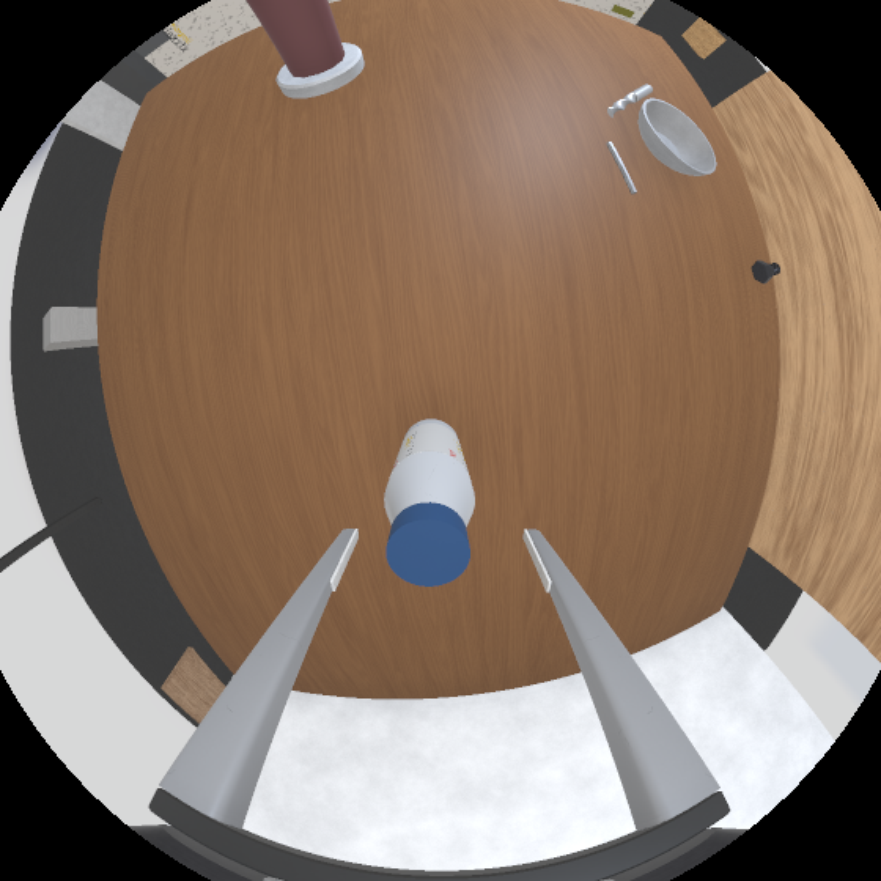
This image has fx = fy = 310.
**Question:** What left-right shift would put the TCP in line with the bottle at (428, 526)? Reply in plain English.
**Answer:** Should be 0.004 m left.

**Question:** What's the left/right, up/down, in/out move that gets the jaws onto the driver bit at (622, 167)? Reply in plain English.
**Answer:** Estimate: 0.166 m right, 0.266 m up and 0.119 m forward.

**Question:** Where is the bottle at (428, 526) vertically relative to where my hand is pointing, in the wrist camera image? Reply in plain English.
**Answer:** Just 0.012 m up.

**Question:** How far is the spot at (504, 628) from the fingertips, broken down into sideways, up-down and forward-back? Reply in plain English.
**Answer:** 0.070 m right, 0.208 m down and 0.129 m forward, gripper frame.

**Question:** If I wanted my jaws lined up with the spot at (321, 502), how far would I slide sideways? Reply in plain English.
**Answer:** 0.103 m left.

